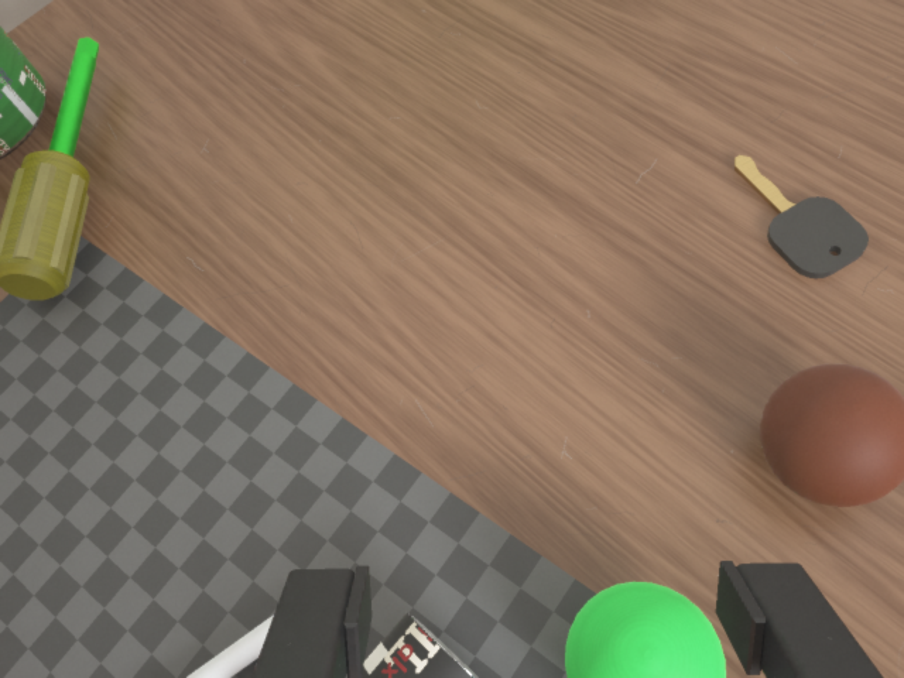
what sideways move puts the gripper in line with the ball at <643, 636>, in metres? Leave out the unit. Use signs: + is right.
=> 0.029
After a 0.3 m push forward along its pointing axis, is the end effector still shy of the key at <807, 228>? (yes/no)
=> no
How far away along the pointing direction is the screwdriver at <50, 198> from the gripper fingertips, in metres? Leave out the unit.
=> 0.183
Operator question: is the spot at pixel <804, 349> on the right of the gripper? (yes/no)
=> yes
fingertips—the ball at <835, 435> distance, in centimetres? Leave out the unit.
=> 10.6
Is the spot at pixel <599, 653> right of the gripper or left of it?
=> right
